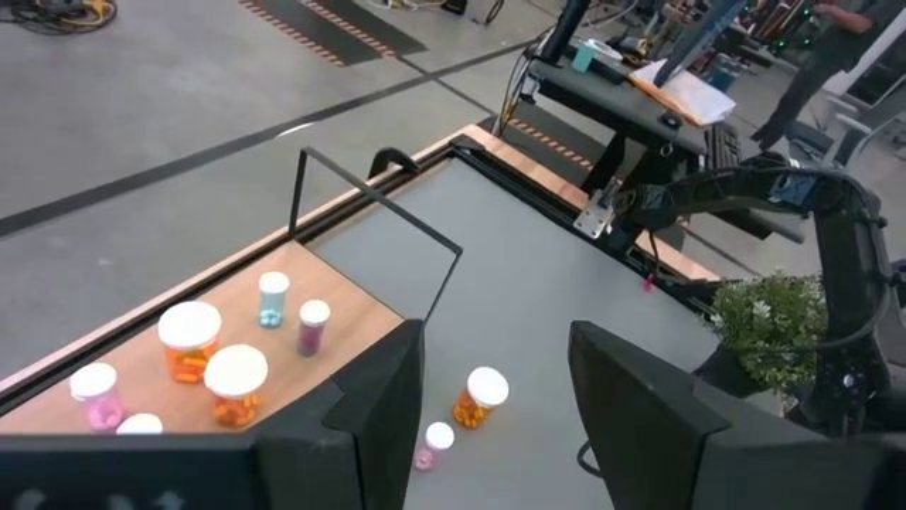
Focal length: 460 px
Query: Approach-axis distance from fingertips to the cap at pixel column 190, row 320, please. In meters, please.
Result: 0.228
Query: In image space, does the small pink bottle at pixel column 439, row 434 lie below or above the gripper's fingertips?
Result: Below
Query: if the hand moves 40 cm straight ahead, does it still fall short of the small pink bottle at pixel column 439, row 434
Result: No
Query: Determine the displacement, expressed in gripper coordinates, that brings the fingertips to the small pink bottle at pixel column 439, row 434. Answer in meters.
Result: left by 0.027, down by 0.242 and forward by 0.248
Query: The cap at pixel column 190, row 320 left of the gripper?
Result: Yes
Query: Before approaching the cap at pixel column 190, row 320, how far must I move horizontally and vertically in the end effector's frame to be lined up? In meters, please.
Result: left by 0.224 and down by 0.114
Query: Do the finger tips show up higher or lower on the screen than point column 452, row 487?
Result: Higher
